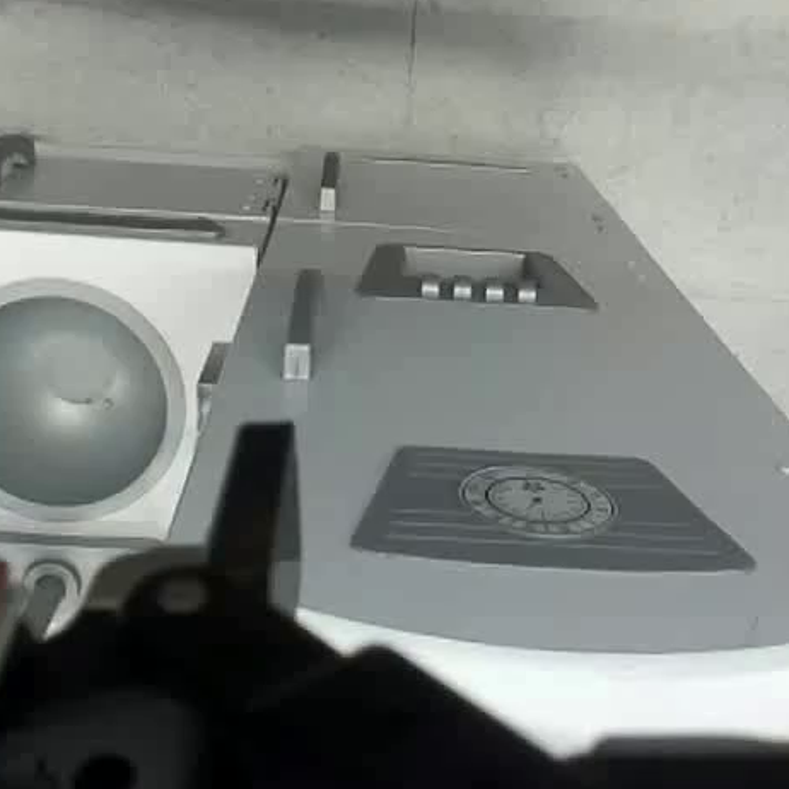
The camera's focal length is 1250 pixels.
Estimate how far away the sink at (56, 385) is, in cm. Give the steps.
Physical size ≈ 15.5 cm
Edge pixels: (56, 282), (56, 514)
Apparent size = 514 - 282 = 232 px
Depth = focal length * physical size / apparent size = 1250 * 15.5 / 232 = 83.5 cm
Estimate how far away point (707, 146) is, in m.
1.252
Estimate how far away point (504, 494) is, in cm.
42.5
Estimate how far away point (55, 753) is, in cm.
11.1
